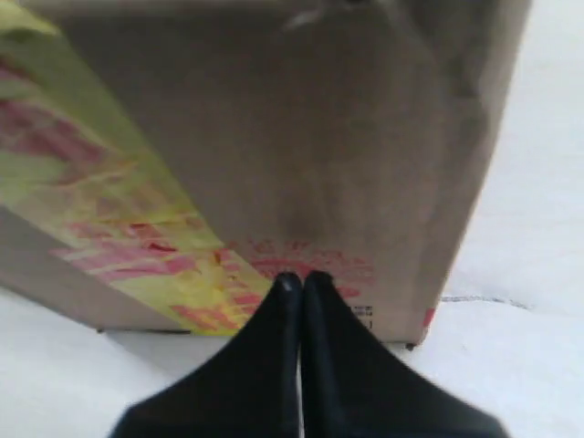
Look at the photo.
Pixel (405,349) is further than pixel (309,338) by how much? Round it.
=> Estimated 14 cm.
Pixel (99,330) is further than pixel (309,359) by how much? Round it.
=> Estimated 17 cm.
Pixel (531,126) is further than pixel (572,241) by how much? Round it.
=> Estimated 4 cm.
